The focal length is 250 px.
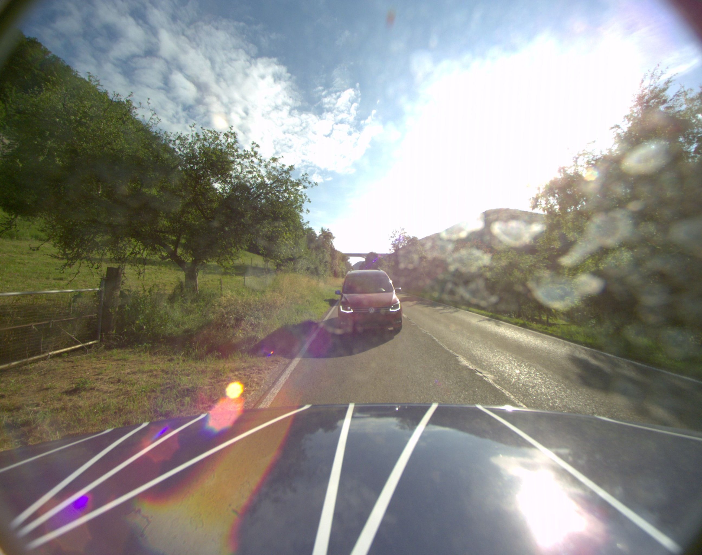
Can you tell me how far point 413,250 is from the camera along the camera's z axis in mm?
55826

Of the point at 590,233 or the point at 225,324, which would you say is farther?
the point at 590,233

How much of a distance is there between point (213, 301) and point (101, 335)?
14.6 ft

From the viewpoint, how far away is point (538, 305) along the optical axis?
41.2ft

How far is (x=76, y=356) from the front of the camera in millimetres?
4714

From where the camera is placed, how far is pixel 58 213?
7238 millimetres

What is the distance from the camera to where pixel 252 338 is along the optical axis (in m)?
5.82

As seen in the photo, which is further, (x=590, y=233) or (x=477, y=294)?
(x=477, y=294)

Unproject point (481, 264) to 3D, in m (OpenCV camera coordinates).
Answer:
(8.39, -1.01, 16.04)

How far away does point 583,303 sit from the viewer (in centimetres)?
980

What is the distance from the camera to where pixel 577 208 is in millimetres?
12823

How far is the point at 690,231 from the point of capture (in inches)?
236

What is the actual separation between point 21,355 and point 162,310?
7.88 feet

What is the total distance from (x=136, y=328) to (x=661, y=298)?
14.5 metres

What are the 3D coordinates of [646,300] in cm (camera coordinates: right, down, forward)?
(943, 65, 791)

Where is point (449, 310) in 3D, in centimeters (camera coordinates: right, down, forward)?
(474, 144, 1197)

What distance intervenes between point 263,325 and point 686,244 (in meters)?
11.0

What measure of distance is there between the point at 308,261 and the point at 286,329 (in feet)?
79.9

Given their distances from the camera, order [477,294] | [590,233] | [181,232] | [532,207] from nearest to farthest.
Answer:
[181,232] → [590,233] → [532,207] → [477,294]

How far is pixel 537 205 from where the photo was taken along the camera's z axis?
45.5 ft

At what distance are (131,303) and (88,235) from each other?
2.94m

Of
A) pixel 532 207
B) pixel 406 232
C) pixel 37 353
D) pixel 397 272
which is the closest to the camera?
pixel 37 353

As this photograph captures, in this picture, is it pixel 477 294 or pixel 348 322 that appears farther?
pixel 477 294
